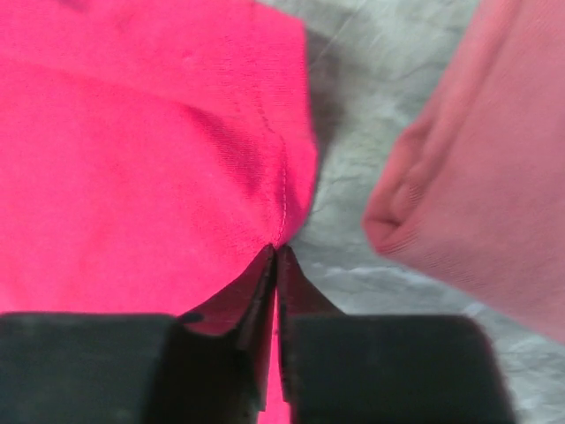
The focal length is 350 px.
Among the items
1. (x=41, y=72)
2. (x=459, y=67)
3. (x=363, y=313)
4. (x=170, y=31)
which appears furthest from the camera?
(x=363, y=313)

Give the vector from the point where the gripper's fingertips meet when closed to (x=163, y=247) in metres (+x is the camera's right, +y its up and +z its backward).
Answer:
(-0.051, 0.002, -0.005)

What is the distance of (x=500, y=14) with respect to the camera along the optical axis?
71 millimetres

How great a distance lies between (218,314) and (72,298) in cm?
13.7

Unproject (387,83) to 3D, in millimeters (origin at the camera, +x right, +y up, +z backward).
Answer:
(33, 42, -115)

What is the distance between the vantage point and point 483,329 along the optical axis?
154 millimetres

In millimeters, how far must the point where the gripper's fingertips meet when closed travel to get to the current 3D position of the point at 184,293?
51

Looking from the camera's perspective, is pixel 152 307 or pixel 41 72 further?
pixel 152 307

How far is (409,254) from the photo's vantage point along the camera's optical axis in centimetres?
7.9

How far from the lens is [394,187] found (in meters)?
0.097

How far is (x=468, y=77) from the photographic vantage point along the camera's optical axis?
0.073m

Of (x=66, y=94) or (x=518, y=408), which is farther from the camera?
(x=518, y=408)

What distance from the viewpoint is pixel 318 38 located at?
0.112m

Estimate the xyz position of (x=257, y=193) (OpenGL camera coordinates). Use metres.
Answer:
(-0.013, 0.006, -0.136)

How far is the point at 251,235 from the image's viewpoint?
0.476ft

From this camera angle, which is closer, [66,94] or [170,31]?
[170,31]

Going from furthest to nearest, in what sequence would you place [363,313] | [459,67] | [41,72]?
1. [363,313]
2. [41,72]
3. [459,67]

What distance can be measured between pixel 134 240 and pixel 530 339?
7.18 inches

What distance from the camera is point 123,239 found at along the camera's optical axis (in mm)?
156

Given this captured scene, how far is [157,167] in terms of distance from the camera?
5.47 inches

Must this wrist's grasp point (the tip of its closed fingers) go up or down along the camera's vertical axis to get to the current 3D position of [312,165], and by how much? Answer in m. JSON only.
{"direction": "up", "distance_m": 0.035}

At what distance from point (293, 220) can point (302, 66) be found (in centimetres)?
5.9

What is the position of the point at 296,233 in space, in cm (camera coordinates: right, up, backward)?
(0.3, -1.0, -14.6)

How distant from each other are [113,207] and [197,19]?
86mm

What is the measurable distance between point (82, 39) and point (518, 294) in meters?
0.148

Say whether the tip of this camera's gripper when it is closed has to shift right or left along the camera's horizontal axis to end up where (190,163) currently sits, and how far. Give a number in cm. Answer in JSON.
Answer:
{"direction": "left", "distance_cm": 3.4}

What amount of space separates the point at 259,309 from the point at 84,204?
111 millimetres
